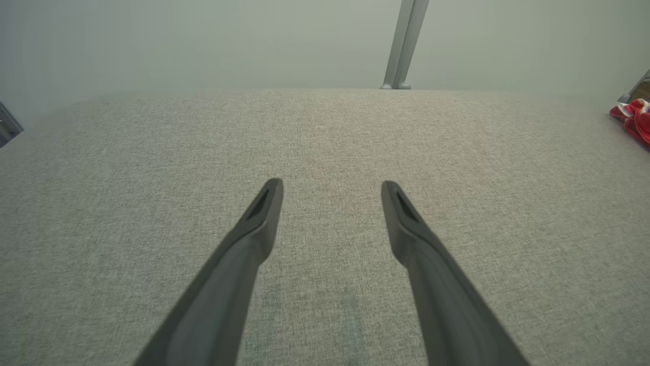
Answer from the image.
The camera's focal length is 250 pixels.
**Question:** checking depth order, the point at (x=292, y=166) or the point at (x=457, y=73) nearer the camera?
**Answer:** The point at (x=292, y=166)

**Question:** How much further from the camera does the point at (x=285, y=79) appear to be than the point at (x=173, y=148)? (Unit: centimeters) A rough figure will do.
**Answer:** 34 cm

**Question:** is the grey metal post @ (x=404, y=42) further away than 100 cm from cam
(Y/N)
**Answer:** N

